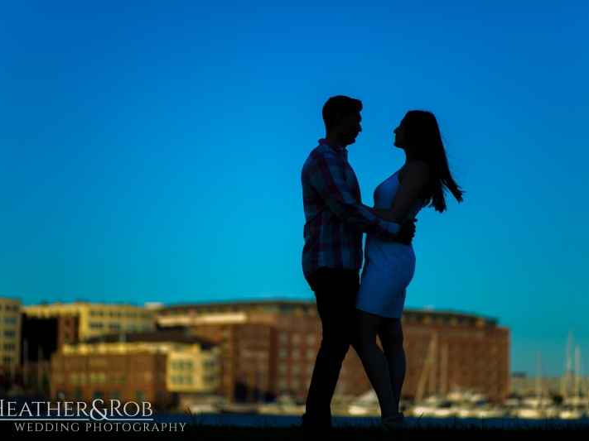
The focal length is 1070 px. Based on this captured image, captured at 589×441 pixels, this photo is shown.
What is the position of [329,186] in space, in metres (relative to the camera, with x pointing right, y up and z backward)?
(0.23, 0.23, -7.08)

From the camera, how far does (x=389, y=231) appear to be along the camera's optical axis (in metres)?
7.05

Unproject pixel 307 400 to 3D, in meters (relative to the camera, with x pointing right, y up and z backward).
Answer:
(0.09, -1.22, -7.23)

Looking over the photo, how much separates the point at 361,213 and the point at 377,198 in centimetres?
48

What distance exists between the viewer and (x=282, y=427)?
727cm

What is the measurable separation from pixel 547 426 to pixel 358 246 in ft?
6.07

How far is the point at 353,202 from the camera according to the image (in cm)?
700

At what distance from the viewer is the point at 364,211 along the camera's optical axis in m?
6.99

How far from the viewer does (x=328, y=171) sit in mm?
7147

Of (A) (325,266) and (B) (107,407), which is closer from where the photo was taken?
(A) (325,266)

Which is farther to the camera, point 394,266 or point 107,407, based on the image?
point 107,407

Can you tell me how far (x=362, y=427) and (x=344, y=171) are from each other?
175cm

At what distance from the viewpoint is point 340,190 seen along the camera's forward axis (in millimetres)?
7060

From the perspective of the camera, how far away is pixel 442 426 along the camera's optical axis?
718cm

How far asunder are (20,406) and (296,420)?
7.57 feet

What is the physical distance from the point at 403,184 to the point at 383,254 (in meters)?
0.49

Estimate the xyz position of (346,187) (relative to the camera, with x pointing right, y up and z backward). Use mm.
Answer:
(351, 223, -7173)

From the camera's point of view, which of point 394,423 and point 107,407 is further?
point 107,407

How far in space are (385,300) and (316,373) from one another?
683mm

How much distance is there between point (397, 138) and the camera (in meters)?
7.57

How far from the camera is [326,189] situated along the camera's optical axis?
709cm
